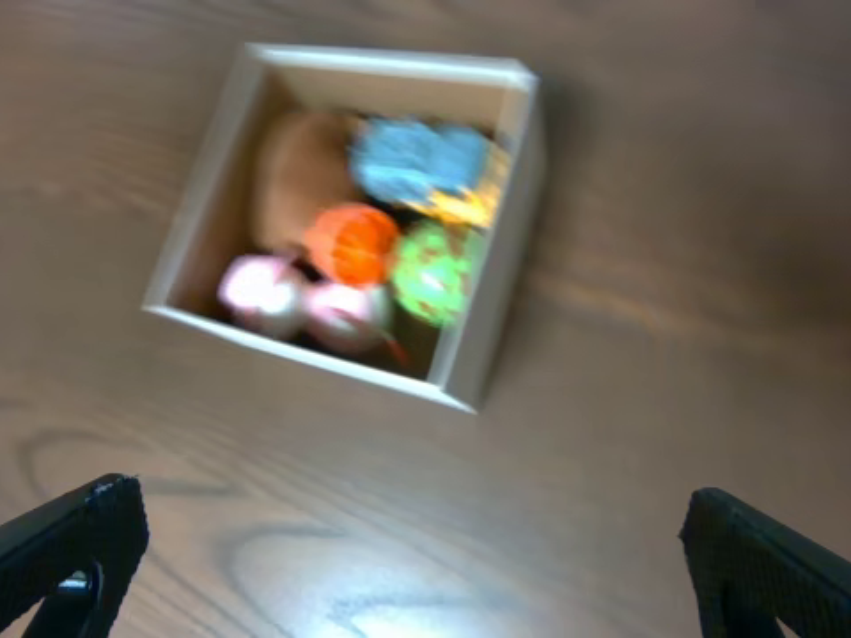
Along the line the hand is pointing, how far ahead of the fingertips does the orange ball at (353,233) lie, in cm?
26.4 cm

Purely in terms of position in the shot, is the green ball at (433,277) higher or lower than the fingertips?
higher

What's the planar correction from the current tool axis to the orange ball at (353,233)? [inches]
left 1.4 in and down 1.1 in

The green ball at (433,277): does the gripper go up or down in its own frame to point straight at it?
down

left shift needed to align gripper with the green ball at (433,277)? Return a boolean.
false

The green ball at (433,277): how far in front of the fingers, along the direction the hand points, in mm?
246 mm

